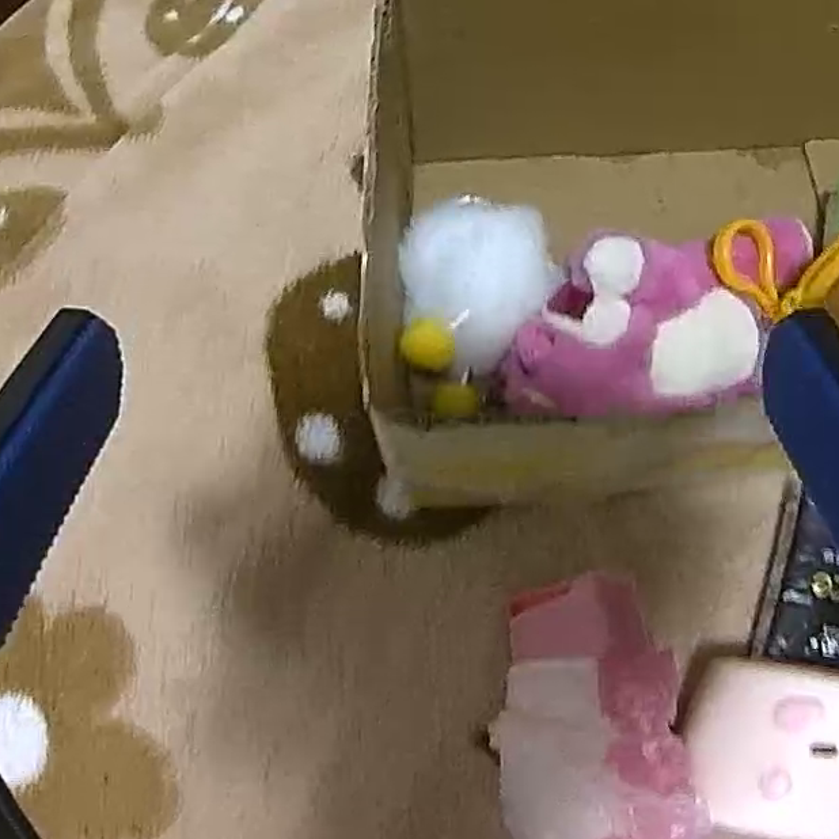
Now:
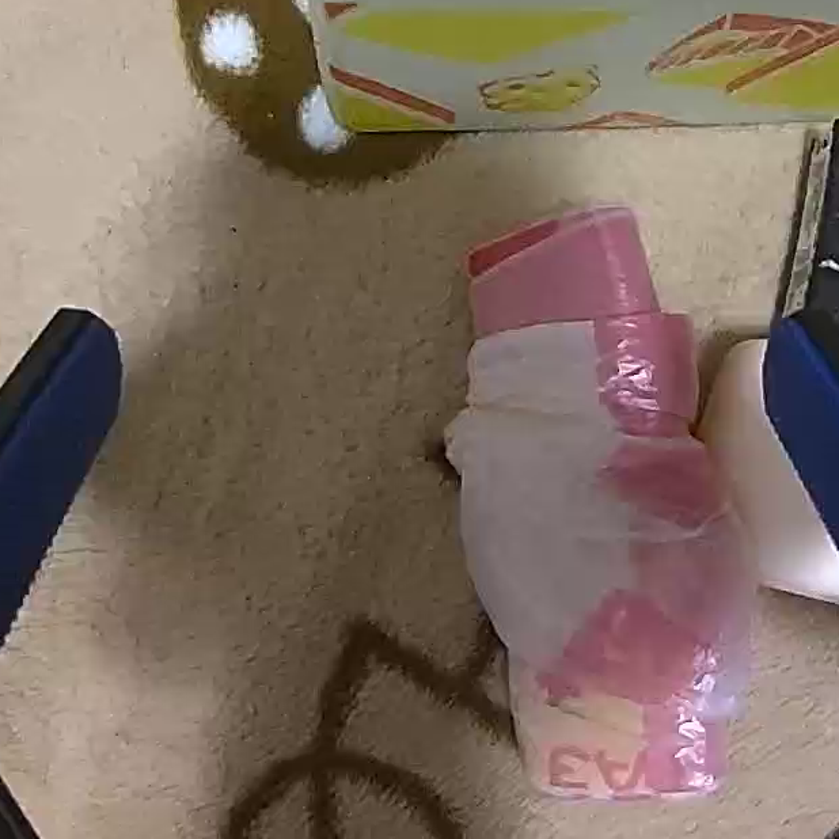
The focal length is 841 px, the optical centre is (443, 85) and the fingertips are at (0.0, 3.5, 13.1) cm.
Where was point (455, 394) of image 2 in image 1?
[498, 698]
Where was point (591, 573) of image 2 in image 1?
[593, 827]
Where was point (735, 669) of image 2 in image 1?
out of view
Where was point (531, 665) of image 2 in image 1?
out of view
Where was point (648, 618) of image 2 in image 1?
out of view
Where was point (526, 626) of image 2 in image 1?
out of view
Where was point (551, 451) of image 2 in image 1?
[565, 746]
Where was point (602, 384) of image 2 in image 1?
[603, 701]
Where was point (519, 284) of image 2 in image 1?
[543, 627]
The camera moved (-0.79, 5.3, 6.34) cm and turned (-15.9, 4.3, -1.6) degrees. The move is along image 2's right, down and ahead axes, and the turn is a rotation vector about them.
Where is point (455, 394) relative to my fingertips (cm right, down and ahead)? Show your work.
Match in image 1: (498, 698)
Lens distortion: too large to triangulate
Depth by eye: about 19.1 cm
Right of the camera: about 0.3 cm
Down from the camera: about 7.4 cm
From the fingertips = (right, down, depth) - fingertips = (0.3, 7.4, 19.1) - (0.0, 3.5, 13.1) = (0.3, 3.9, 6.0) cm
If I closed now, would that point be between the fingertips? no
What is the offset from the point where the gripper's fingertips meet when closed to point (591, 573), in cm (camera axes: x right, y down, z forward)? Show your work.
Match in image 1: (593, 827)
Lens distortion: too large to triangulate
Depth by eye: about 14.6 cm
Right of the camera: about 3.0 cm
Down from the camera: about 9.8 cm
From the fingertips = (right, down, depth) - fingertips = (3.0, 9.8, 14.6) - (0.0, 3.5, 13.1) = (3.0, 6.3, 1.5) cm
If I closed now, would that point be between the fingertips? no
